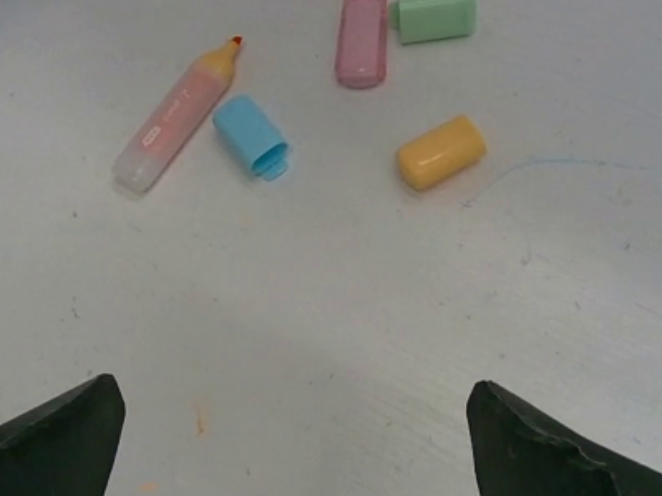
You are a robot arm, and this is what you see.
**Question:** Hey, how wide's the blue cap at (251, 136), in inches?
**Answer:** 1.1 inches

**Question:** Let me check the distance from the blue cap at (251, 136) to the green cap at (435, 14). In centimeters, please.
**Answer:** 11.6 centimeters

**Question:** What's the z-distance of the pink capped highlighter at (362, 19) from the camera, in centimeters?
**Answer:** 34.5 centimeters

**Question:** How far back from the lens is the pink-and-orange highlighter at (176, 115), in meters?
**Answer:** 0.344 meters

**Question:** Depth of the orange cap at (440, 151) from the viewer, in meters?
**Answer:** 0.311 meters

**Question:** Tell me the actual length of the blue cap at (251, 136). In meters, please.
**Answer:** 0.046 meters

